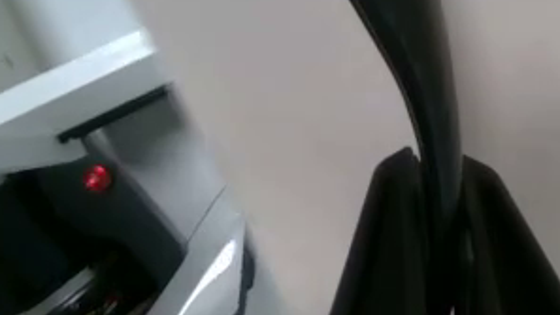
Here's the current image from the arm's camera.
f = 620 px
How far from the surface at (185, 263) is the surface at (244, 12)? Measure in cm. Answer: It comes to 59.9 centimeters.
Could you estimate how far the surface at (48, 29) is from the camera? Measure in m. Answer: It's 0.568 meters away.
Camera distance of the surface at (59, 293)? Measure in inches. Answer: I'd estimate 30.1 inches.
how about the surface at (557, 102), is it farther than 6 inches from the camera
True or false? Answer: False
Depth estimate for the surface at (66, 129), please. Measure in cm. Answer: That's 56.6 centimeters.
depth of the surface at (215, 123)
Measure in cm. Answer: Depth: 14.5 centimeters.
